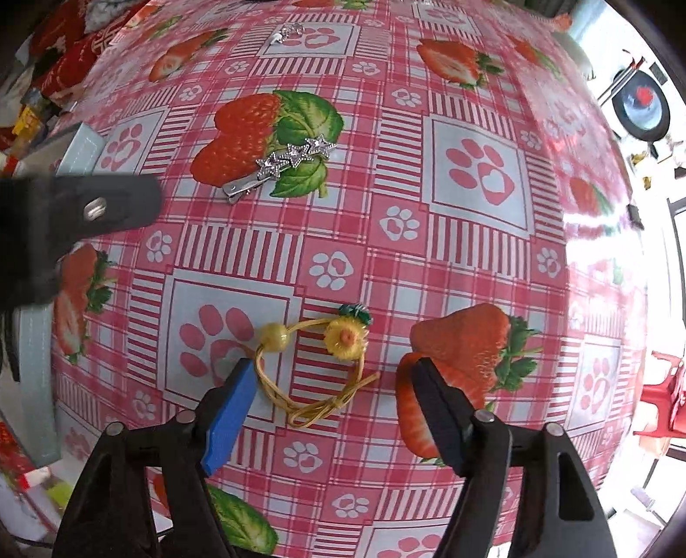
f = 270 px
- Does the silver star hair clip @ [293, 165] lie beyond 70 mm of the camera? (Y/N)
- Y
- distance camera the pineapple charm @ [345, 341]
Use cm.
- I'd estimate 10.9 cm.
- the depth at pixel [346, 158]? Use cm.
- The camera is 12.8 cm from pixel [346, 158].
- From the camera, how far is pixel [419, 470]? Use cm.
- About 10.3 cm.
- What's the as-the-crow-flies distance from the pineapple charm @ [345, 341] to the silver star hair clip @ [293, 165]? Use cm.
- Looks like 8.9 cm.
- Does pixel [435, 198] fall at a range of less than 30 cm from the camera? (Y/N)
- Y
